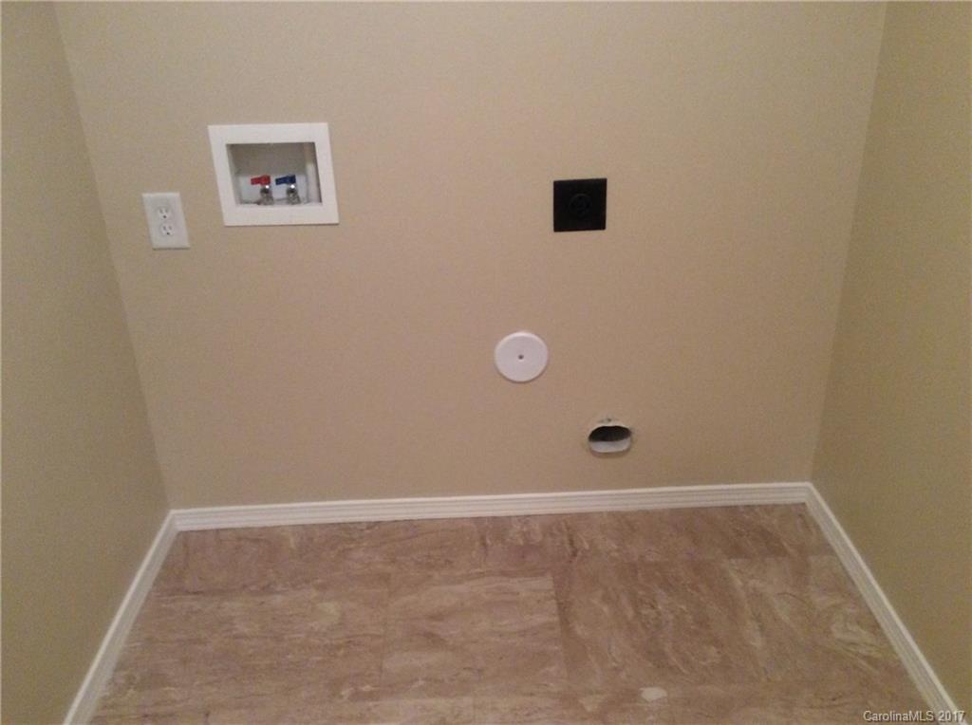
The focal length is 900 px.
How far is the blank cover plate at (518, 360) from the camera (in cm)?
211.8
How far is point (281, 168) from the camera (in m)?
1.906
